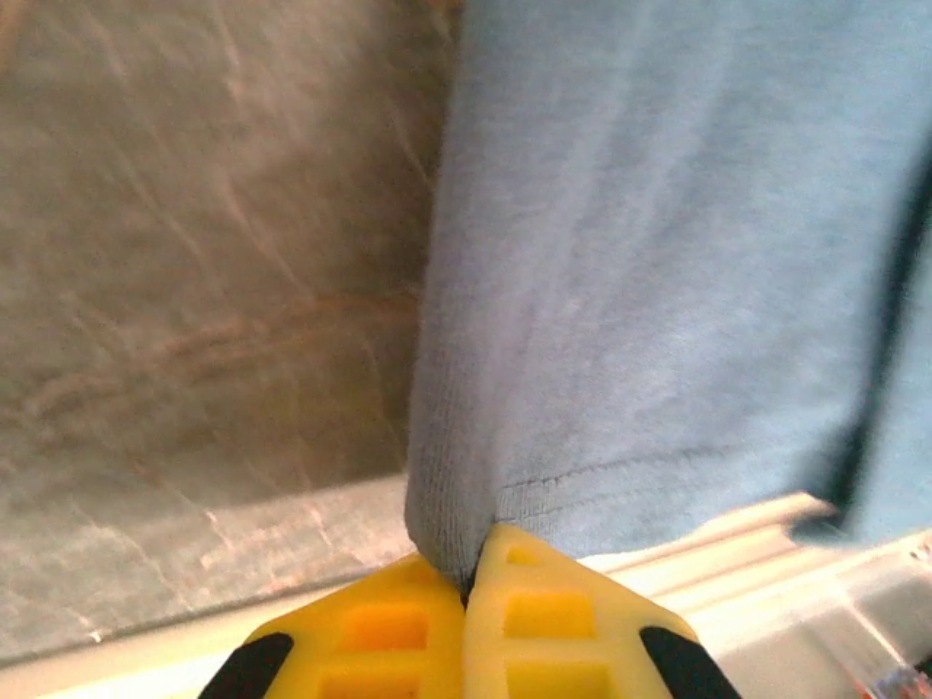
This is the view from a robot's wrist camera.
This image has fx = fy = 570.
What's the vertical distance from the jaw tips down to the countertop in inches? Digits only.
0.9

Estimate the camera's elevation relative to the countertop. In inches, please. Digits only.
2.6

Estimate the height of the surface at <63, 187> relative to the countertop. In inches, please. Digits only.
0.0

